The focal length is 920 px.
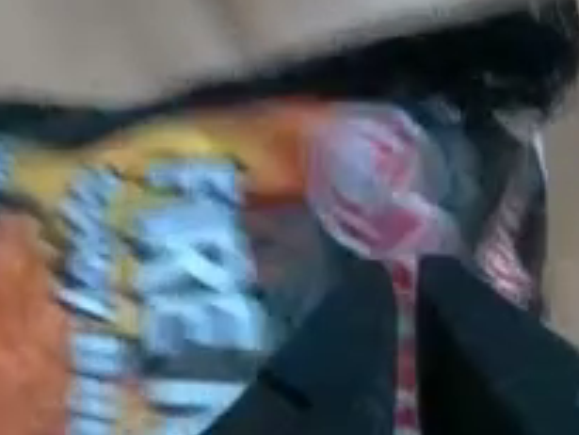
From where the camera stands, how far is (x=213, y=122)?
0.154m

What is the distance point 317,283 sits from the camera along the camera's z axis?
13.6 centimetres

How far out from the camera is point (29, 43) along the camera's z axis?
216 mm

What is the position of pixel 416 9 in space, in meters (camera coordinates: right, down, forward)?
(0.025, -0.041, 0.175)

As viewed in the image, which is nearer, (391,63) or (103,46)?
(391,63)

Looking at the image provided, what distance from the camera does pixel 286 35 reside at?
18.6cm

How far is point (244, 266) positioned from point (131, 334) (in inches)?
0.81

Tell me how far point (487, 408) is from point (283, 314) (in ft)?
0.221

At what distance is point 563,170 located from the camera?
15.5cm

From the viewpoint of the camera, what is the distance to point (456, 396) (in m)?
0.080

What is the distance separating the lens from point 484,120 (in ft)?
0.459

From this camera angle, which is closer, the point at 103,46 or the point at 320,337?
the point at 320,337

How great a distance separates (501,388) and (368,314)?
1.9 cm

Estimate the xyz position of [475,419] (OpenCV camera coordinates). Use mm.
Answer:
(15, 16, 75)

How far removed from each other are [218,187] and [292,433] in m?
0.086

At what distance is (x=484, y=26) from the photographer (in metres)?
0.140

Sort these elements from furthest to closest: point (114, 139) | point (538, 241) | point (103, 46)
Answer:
point (103, 46) → point (114, 139) → point (538, 241)

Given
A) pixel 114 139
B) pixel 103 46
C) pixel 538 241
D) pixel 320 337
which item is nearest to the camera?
pixel 320 337

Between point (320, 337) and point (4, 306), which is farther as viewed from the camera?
point (4, 306)

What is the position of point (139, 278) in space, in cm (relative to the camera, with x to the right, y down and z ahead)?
(-2.3, 0.9, 14.8)

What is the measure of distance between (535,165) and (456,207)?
0.053 ft

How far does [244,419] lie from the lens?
0.068 m
